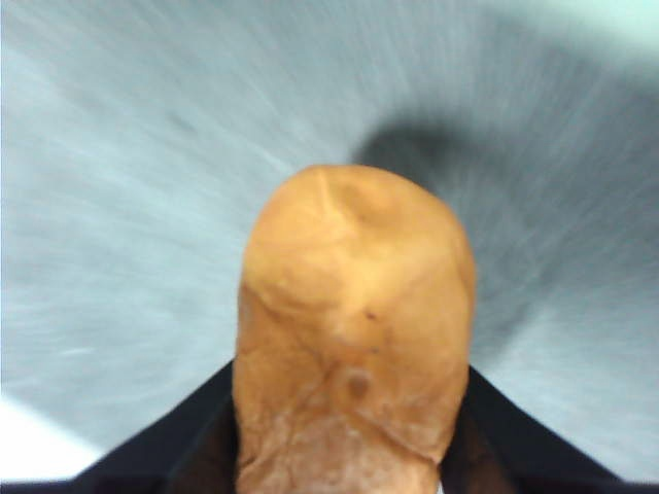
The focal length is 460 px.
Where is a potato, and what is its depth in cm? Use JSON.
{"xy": [355, 329], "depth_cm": 7.9}
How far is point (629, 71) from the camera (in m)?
0.125
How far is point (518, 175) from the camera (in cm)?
13.9
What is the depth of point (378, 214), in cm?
9.1
